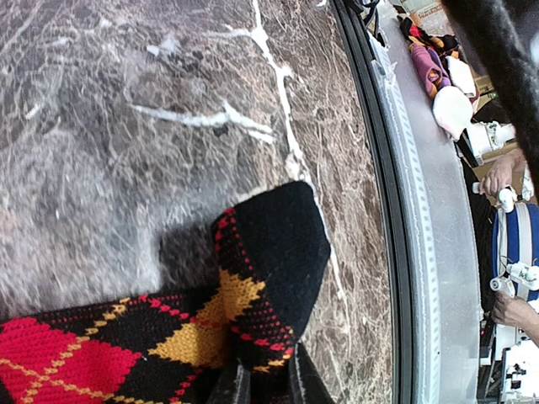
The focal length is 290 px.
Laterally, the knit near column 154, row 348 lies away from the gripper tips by four centimetres left.
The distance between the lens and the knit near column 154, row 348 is eight centimetres.
